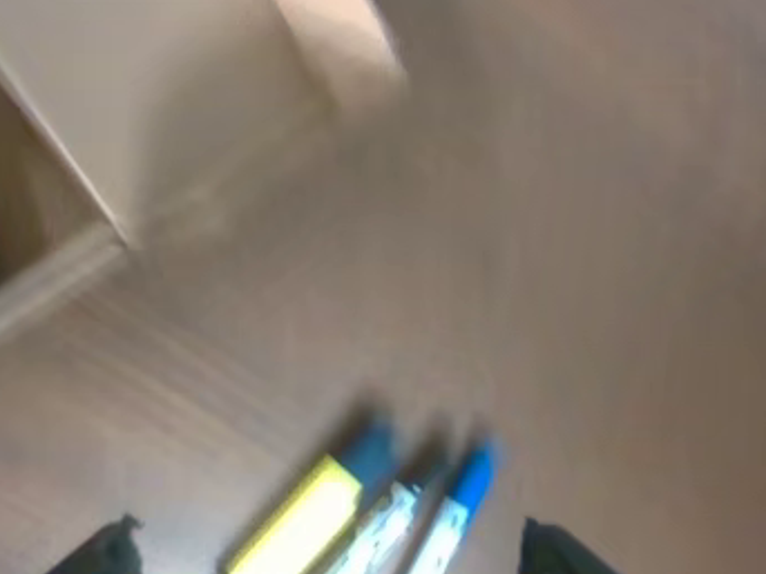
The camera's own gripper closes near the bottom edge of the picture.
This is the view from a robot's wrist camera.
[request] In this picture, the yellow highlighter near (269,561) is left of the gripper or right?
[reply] left
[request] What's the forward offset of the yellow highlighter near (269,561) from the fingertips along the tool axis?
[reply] roughly 192 mm
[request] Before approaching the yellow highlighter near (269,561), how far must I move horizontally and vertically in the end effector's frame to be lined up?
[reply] 33 mm left / 193 mm down
